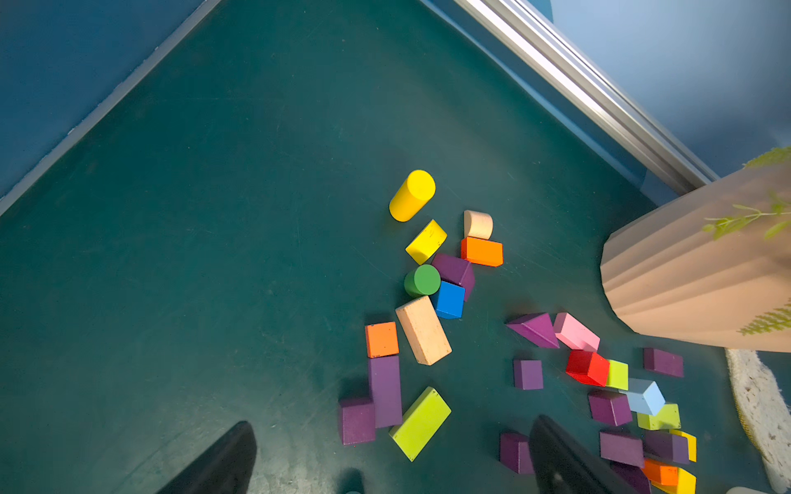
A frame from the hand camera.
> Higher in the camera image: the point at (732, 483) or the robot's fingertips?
In the camera image, the robot's fingertips appear higher than the point at (732, 483).
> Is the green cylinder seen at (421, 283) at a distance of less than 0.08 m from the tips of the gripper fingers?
No.
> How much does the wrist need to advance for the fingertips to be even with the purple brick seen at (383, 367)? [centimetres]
13.7 cm along the approach axis.
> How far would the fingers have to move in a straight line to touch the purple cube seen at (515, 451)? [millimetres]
259 mm.
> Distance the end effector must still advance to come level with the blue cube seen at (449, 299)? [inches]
Roughly 7.1 in ahead of the tips.
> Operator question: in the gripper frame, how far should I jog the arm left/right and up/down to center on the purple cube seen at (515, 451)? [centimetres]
In the gripper's frame, pointing the fingers straight at the purple cube seen at (515, 451) calls for a shift of 12.8 cm to the right and 19.6 cm down.
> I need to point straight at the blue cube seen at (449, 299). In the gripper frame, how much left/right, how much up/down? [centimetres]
To center the blue cube seen at (449, 299) on the tool axis, the gripper moves 6.1 cm to the right and 6.8 cm down.
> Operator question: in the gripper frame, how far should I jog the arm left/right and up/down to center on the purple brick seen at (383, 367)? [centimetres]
To center the purple brick seen at (383, 367) on the tool axis, the gripper moves 0.6 cm to the left and 11.4 cm down.
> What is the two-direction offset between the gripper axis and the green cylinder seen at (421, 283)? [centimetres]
Move the gripper 3.2 cm to the right and 5.2 cm down.
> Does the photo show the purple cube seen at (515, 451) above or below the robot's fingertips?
The purple cube seen at (515, 451) appears below the robot's fingertips in the photo.
